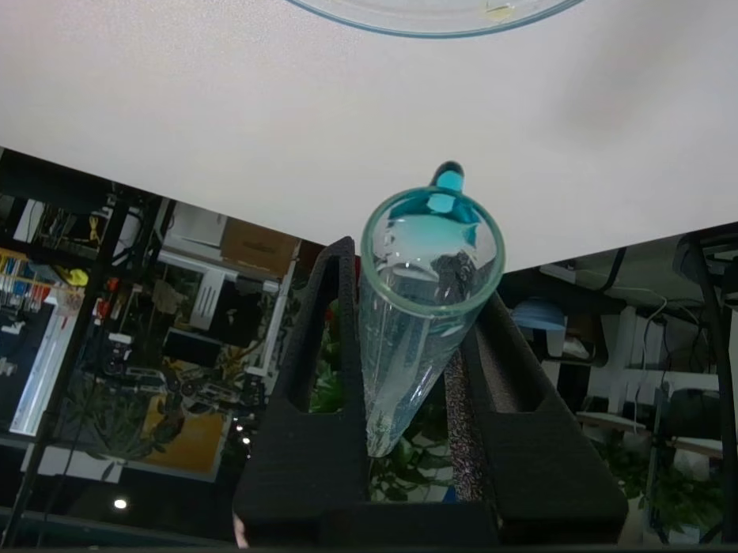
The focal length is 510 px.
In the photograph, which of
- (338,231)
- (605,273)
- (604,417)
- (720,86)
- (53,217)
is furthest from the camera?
(604,417)

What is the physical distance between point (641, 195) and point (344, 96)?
0.477ft

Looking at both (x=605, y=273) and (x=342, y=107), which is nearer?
(x=342, y=107)

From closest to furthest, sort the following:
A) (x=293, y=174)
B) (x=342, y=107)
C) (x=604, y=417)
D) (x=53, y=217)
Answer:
1. (x=342, y=107)
2. (x=293, y=174)
3. (x=53, y=217)
4. (x=604, y=417)

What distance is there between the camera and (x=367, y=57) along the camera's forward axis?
18.9 cm

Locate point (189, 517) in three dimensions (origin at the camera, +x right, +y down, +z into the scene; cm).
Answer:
(-115.1, 154.2, 322.0)

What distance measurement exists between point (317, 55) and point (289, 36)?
0.51 inches

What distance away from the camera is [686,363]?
288.7 cm

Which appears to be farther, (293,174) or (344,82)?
(293,174)

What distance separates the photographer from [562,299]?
202.1cm

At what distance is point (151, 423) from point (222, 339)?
0.651 meters

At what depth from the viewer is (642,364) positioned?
9.958 ft

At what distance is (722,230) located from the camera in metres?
0.270

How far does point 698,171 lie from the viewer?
209 millimetres

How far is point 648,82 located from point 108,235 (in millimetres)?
1456

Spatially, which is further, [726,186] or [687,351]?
[687,351]

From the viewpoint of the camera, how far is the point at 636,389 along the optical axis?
302.1cm

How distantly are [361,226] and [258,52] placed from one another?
21.0 centimetres

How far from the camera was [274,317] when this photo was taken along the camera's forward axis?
3010mm

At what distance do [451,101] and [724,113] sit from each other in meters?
0.093

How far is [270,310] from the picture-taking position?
300.6cm

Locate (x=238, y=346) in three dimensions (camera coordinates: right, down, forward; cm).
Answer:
(-75.6, 40.4, 292.8)

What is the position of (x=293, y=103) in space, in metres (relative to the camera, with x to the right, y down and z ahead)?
(-0.035, -0.081, 0.237)
